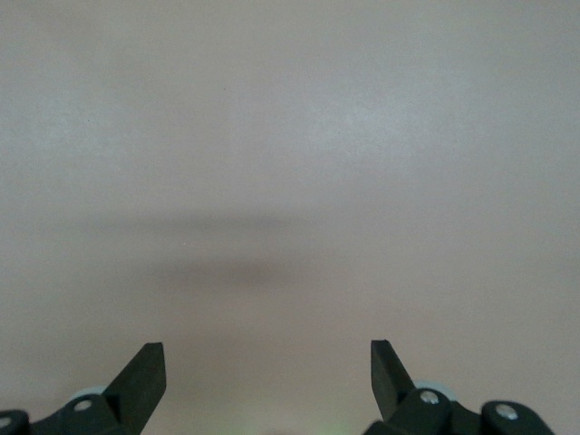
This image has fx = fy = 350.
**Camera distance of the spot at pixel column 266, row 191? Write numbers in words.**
six hundred four millimetres

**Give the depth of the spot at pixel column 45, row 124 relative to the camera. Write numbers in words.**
five hundred ninety-two millimetres

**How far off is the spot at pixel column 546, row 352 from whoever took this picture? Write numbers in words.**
six hundred thirty-two millimetres

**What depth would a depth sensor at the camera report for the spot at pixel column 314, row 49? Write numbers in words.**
five hundred sixty-four millimetres

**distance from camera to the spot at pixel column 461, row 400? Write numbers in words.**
six hundred forty-nine millimetres

